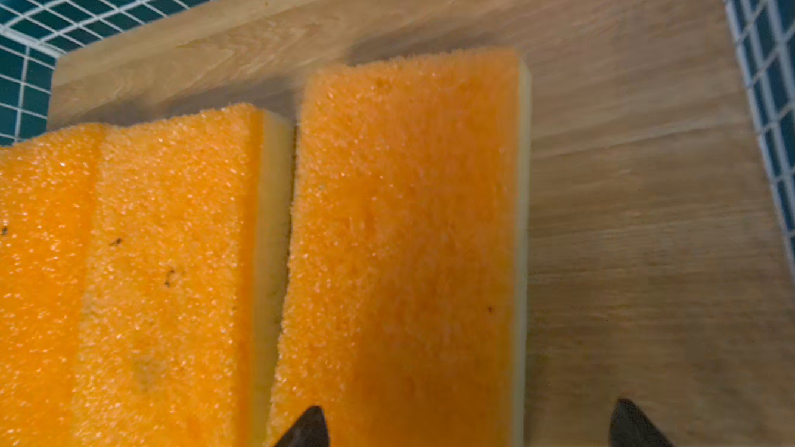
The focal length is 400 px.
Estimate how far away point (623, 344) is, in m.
0.115
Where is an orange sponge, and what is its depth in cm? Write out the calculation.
Position in the image: (403, 312)
Opposite edges: (288, 288), (523, 295)
Apparent size = sqrt((523 - 288)^2 + (295 - 288)^2) = 235 px
Real size ≈ 7.1 cm
Distance = focal length * real size / apparent size = 400 * 7.1 / 235 = 12.1 cm
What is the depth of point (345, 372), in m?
0.114
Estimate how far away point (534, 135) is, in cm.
13.0
